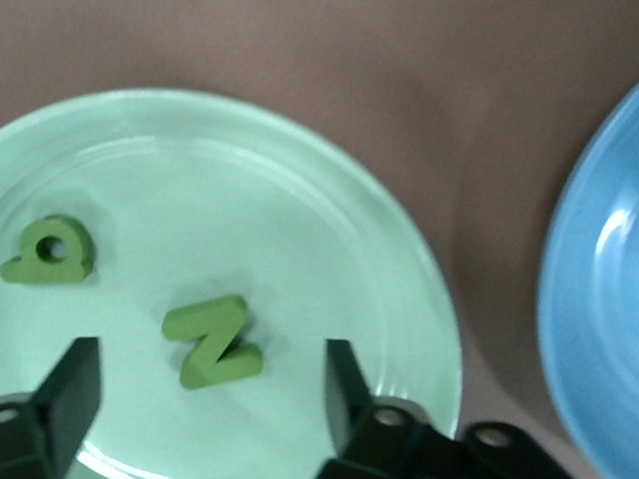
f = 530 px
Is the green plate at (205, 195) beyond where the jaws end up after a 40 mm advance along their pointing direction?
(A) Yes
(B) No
(B) No
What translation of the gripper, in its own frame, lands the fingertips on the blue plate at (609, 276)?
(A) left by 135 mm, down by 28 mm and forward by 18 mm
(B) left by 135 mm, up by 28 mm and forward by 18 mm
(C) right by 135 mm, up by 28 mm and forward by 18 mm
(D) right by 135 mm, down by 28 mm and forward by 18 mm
(C) right by 135 mm, up by 28 mm and forward by 18 mm
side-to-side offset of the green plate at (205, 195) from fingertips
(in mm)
left by 3 mm
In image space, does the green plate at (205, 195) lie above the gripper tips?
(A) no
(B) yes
(B) yes
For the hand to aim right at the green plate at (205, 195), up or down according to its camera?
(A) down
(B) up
(B) up
